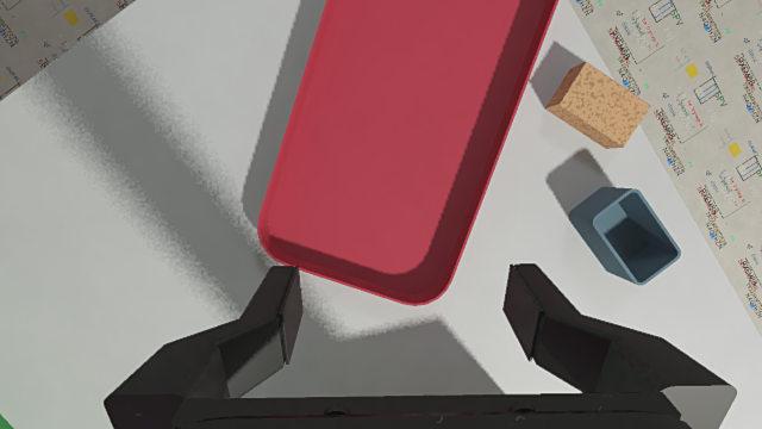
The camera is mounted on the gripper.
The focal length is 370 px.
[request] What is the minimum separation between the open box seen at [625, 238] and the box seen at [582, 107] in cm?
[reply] Approx. 3.7 cm.
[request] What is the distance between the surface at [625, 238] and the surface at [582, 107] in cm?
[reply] Approx. 14.2 cm.
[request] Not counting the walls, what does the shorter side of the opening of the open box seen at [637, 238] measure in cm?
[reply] Approx. 4.5 cm.
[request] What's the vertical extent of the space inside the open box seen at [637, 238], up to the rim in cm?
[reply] Approx. 3.8 cm.
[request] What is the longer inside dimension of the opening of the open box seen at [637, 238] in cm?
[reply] Approx. 7.5 cm.
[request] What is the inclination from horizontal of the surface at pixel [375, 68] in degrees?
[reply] Approx. 0°.
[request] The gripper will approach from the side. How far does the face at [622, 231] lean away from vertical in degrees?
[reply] Approx. 90°.
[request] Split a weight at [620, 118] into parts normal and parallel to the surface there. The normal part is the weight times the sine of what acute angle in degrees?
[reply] Approx. 90°.
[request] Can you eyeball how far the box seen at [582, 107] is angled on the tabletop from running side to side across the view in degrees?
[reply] Approx. 31°.
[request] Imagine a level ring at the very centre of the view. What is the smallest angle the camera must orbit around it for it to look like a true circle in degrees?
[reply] Approx. 7°.
